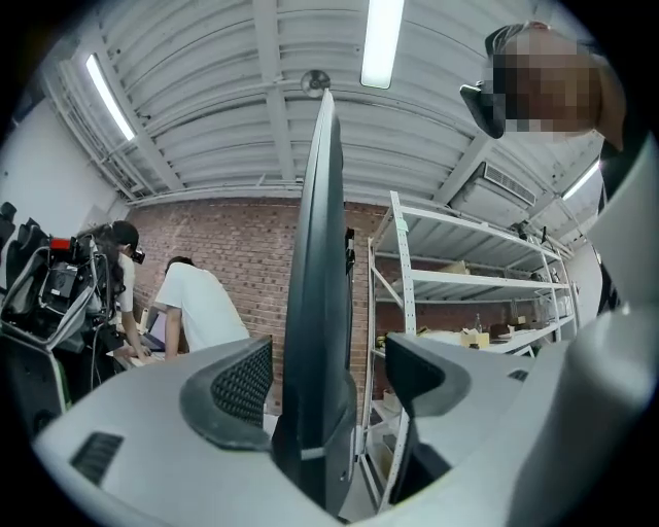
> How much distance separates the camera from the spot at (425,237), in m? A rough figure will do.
~1.12 metres
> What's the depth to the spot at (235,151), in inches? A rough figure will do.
~60 inches
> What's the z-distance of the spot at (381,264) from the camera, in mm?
~1427 millimetres
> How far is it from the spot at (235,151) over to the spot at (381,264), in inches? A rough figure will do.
~85 inches
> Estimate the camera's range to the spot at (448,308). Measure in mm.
~1288 millimetres
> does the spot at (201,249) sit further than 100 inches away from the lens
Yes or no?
No
